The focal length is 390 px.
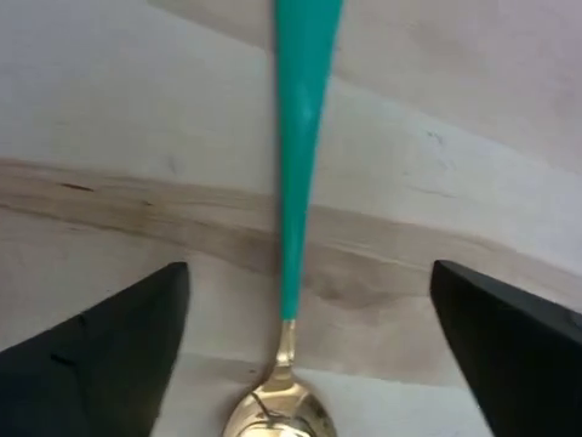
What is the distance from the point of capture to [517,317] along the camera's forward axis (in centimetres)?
8.0

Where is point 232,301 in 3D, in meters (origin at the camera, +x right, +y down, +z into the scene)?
(-0.017, 0.024, 0.113)

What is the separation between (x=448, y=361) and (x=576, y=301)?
5.3 centimetres

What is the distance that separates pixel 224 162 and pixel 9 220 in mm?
52

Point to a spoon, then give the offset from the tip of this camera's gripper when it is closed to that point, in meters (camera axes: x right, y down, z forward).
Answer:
(294,182), offset (-0.007, -0.027, -0.007)

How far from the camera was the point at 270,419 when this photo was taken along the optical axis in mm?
131

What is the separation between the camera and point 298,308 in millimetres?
119

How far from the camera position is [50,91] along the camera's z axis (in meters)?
0.082

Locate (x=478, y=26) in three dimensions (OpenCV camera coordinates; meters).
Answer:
(0.047, -0.048, 0.098)

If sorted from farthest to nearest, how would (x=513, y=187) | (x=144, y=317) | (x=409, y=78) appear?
(x=513, y=187) > (x=409, y=78) > (x=144, y=317)

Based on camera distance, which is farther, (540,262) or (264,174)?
(540,262)

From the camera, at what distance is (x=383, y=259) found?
119mm

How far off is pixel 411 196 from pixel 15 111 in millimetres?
99

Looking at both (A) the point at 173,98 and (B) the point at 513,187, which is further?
(B) the point at 513,187

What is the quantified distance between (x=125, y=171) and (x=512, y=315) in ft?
0.297

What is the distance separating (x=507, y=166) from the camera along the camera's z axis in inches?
4.58

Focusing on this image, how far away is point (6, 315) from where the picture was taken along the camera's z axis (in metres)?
0.099

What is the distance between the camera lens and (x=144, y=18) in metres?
0.081
